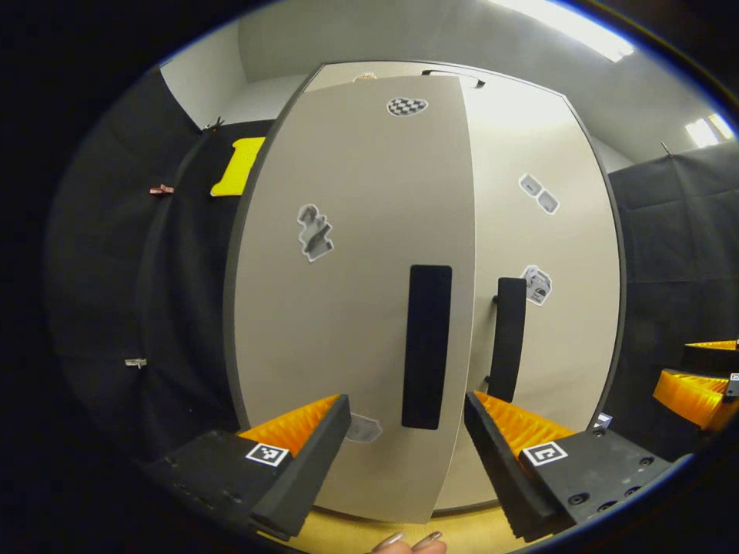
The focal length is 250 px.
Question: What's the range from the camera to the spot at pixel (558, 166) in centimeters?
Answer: About 23.9 centimeters.

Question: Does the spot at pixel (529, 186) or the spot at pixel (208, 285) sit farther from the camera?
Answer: The spot at pixel (208, 285).

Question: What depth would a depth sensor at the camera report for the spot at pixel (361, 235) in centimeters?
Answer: About 23.4 centimeters.

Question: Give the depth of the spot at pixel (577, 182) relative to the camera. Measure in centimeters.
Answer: About 23.5 centimeters.

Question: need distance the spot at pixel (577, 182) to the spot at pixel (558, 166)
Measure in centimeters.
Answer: About 4.1 centimeters.

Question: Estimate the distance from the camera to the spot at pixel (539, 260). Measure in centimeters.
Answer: About 22.4 centimeters.

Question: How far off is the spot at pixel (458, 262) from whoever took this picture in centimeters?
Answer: About 21.1 centimeters.

